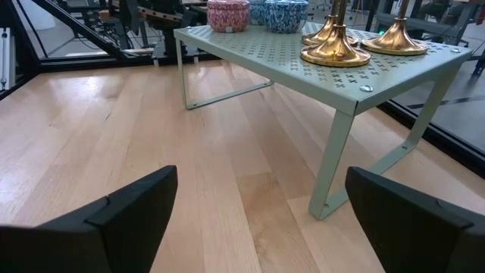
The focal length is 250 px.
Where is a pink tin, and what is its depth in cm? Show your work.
Location: (228, 12)
Edge pixels: (208, 16), (248, 16)
Size in pixels = 248 - 208 = 40 px
Physical size ~ 5.9 cm
Depth = focal length * physical size / size in pixels = 250 * 5.9 / 40 = 36.9 cm
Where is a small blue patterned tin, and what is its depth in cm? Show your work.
Location: (286, 11)
Edge pixels: (265, 16), (306, 16)
Size in pixels = 306 - 265 = 41 px
Physical size ~ 5.9 cm
Depth = focal length * physical size / size in pixels = 250 * 5.9 / 41 = 36.0 cm
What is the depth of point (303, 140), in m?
0.365
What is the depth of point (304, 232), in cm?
23.6
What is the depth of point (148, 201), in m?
0.080
